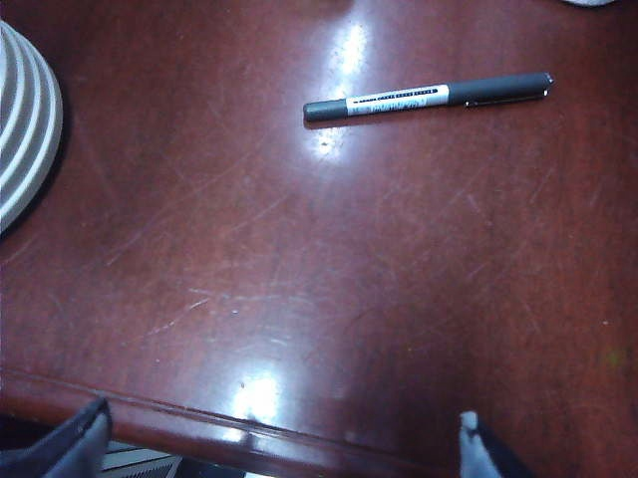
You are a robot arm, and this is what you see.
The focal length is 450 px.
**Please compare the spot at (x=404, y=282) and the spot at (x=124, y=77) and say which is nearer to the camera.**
the spot at (x=404, y=282)

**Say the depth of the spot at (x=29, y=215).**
231 millimetres

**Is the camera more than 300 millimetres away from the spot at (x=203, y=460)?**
no

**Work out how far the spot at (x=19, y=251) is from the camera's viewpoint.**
224 millimetres

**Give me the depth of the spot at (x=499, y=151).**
242 millimetres

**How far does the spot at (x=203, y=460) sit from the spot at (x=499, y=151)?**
208 millimetres

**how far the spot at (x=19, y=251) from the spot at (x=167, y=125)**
98 millimetres

